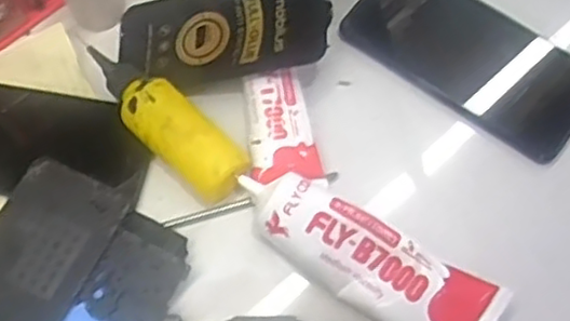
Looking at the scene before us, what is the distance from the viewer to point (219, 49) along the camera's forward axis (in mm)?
455

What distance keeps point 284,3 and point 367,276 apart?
0.576ft

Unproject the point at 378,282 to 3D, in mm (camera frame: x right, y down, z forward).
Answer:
(52, 67, 395)

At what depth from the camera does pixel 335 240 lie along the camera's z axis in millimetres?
395

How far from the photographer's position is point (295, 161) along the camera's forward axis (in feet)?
1.416

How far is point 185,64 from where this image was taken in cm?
46.2

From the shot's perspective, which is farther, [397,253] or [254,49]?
[254,49]

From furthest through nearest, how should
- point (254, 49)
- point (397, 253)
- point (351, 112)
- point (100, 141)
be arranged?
point (351, 112), point (100, 141), point (254, 49), point (397, 253)

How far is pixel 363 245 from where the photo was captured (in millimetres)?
397

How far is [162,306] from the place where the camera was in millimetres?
404

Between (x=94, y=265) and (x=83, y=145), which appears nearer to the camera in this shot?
(x=94, y=265)

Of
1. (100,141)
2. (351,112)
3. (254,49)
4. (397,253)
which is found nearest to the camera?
(397,253)

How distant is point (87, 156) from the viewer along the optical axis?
55.1 centimetres

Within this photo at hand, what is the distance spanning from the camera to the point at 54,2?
0.492 m

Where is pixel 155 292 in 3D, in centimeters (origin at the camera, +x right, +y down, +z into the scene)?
(-7.2, 7.4, 40.6)

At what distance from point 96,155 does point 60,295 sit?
166 mm

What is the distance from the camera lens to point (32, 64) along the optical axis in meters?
0.473

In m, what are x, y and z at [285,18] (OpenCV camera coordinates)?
(0.000, -0.087, 0.444)

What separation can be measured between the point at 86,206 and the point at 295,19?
0.550 feet

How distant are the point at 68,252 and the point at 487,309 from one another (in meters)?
0.238

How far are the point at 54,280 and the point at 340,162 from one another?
42.4cm

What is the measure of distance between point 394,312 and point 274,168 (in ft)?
0.365
